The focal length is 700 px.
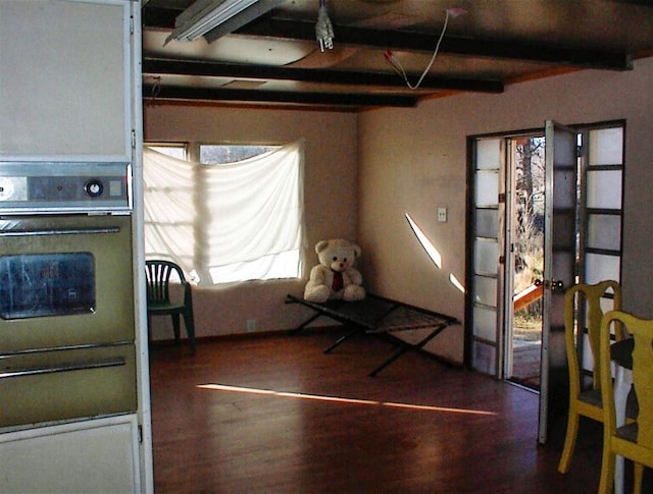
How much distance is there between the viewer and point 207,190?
637 centimetres

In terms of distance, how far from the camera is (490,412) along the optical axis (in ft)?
15.0

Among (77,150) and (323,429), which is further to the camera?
(323,429)

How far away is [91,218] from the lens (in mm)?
2318

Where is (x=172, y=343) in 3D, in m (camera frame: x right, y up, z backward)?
(-1.38, -0.87, -6.34)

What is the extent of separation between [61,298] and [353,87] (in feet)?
10.6

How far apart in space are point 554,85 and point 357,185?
9.06 ft

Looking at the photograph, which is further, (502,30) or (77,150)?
(502,30)

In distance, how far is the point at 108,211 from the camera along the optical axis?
2338 mm

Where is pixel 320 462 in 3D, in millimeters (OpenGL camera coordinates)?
(-30, -1149, -3740)

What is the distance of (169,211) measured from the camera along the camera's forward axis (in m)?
6.27

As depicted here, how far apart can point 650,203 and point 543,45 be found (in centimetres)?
108

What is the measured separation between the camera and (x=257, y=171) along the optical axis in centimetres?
654

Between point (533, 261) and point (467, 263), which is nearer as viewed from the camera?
point (467, 263)

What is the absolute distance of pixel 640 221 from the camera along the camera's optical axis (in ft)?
13.3

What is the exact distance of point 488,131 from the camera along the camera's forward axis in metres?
5.29

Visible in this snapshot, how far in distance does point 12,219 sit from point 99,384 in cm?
62

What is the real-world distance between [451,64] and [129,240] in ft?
9.34

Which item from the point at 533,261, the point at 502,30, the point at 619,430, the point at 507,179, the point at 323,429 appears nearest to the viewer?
the point at 619,430

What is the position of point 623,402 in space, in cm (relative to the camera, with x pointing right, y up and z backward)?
(127, -67, -301)

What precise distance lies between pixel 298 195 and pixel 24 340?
4.61 meters

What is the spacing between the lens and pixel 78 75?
2.28 metres

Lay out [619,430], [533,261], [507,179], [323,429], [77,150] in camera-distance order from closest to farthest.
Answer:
1. [77,150]
2. [619,430]
3. [323,429]
4. [507,179]
5. [533,261]
